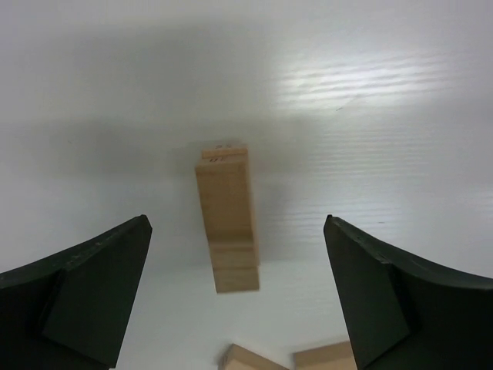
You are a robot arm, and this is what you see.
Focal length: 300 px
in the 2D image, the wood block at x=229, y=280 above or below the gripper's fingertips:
below
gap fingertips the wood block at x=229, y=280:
0.033 m
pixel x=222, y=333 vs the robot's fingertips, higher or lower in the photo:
lower
